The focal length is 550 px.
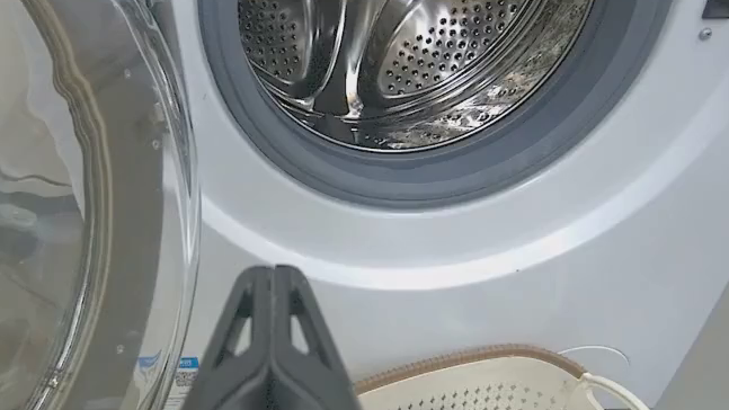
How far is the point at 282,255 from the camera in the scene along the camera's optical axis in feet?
1.671

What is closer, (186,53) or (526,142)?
(186,53)

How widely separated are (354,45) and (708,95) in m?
0.456

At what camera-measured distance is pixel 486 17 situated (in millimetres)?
796

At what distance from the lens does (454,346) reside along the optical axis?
58.0cm

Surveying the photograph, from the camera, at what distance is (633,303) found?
569mm

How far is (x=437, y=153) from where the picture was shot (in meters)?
0.509

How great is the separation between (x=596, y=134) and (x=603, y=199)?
0.214 feet

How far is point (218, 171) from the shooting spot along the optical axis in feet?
1.531

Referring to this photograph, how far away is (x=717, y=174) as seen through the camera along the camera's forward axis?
1.620 feet

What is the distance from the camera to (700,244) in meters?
0.536

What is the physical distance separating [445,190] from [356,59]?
37.9cm

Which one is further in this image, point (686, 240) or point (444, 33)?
point (444, 33)

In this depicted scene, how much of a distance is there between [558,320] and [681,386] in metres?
0.289

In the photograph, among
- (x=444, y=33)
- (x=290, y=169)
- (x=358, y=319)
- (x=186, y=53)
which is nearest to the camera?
(x=186, y=53)

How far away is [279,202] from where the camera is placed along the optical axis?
1.609ft

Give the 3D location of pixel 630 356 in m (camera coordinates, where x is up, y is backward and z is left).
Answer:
(-0.163, -0.614, -0.280)

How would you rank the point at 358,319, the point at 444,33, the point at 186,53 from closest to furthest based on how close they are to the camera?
the point at 186,53 < the point at 358,319 < the point at 444,33

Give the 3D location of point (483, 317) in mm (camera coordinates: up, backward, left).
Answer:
(-113, -562, -116)

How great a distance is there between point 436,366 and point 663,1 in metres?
0.364

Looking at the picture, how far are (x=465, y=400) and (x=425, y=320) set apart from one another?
4.16 inches

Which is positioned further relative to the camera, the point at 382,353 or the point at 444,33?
the point at 444,33

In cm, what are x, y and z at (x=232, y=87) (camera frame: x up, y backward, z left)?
(9.2, -43.0, 10.4)
